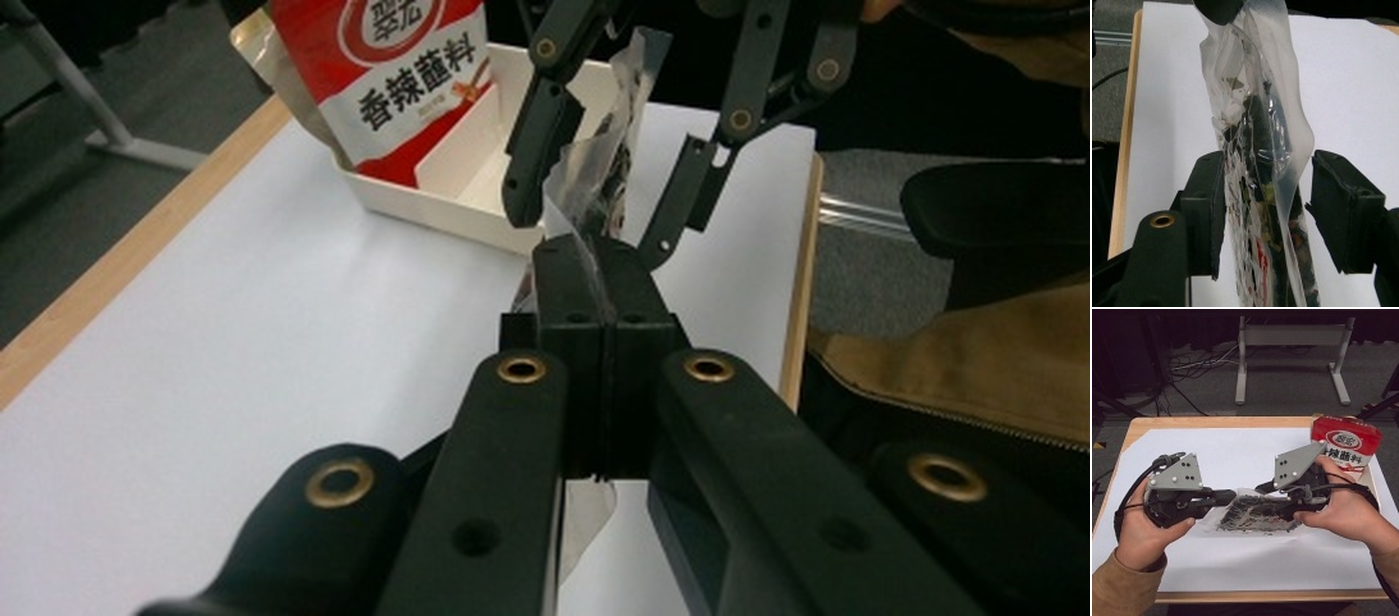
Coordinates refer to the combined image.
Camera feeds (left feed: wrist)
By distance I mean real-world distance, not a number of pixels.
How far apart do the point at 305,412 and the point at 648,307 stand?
13.48 inches

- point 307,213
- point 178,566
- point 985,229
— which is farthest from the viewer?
point 307,213

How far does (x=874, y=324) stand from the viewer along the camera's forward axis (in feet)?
3.777

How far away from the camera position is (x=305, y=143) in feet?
1.825

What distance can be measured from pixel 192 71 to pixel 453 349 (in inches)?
84.87

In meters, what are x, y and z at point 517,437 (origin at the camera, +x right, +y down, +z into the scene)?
(-0.003, 0.015, 0.065)

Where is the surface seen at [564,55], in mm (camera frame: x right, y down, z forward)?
(5, -71, 155)

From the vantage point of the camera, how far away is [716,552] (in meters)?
0.068

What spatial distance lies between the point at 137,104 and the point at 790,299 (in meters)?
2.223

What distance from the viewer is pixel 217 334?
1.376 feet

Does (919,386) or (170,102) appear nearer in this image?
(919,386)

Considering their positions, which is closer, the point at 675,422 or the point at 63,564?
the point at 675,422

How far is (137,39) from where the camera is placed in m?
2.107

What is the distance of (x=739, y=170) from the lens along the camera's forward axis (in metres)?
0.486

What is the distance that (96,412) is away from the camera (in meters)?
0.387

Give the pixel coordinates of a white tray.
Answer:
(451,193)

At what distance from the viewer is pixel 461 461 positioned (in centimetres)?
6.1

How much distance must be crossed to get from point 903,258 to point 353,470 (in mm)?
1455
